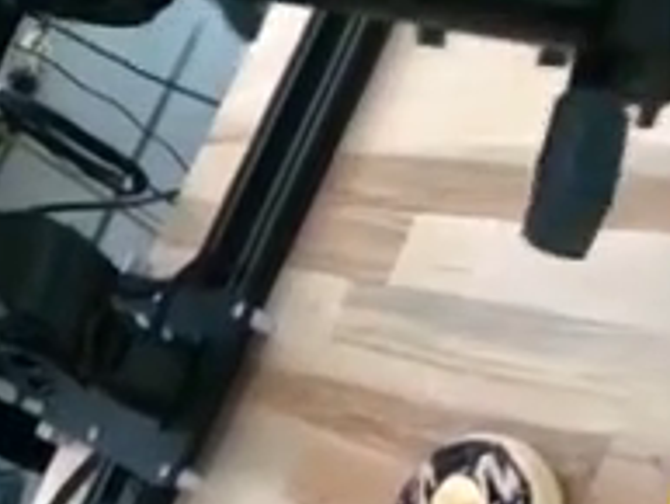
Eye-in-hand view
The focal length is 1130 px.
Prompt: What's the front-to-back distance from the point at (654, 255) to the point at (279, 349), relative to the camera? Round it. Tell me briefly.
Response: 18 cm behind.

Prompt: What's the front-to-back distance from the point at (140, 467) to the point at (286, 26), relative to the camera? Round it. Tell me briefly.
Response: 17 cm behind.

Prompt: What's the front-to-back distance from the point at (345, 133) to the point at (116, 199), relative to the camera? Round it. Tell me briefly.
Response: 83 cm behind.

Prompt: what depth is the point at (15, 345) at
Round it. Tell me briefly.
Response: It's 63 cm away.

